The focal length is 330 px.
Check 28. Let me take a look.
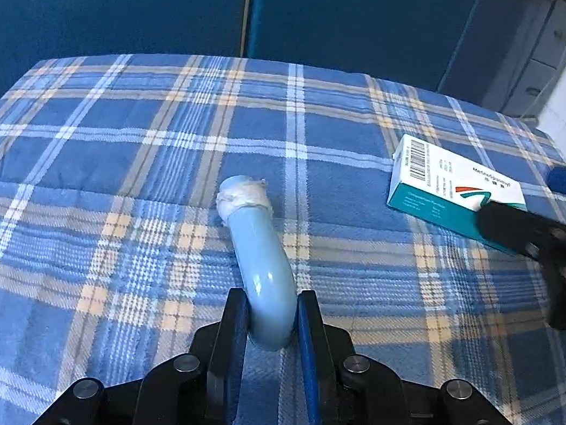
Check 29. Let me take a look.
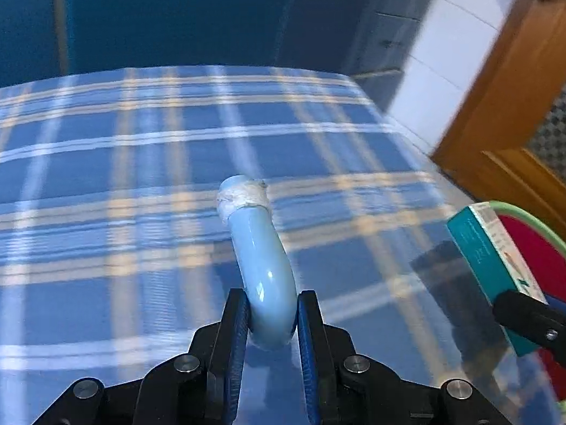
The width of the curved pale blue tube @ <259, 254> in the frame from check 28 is 0.018 m.
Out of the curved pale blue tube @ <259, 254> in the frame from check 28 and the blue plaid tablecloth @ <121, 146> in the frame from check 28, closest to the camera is the curved pale blue tube.
